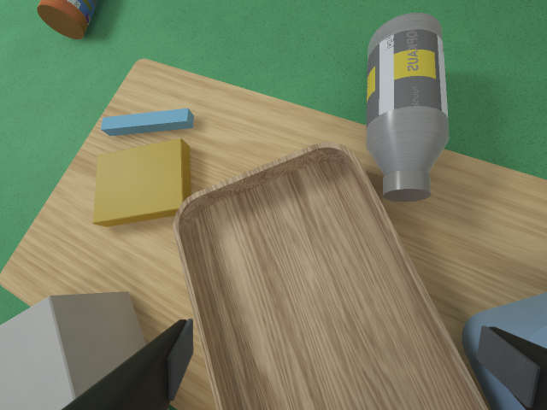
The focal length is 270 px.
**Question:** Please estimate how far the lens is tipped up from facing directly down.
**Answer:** 18 degrees

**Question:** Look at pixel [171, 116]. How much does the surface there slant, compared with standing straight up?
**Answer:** 90 degrees

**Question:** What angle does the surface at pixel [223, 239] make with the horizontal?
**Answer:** 0 degrees

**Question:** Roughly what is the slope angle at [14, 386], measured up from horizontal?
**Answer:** 0 degrees

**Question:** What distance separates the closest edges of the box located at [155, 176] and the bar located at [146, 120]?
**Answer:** 20 mm

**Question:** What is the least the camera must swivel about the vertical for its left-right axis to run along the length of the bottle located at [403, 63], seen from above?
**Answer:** 84 degrees

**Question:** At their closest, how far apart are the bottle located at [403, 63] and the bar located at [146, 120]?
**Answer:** 159 mm

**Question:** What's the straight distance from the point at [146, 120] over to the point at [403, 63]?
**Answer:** 225 mm

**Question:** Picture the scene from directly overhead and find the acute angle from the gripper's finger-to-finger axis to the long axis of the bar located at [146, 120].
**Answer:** 2 degrees

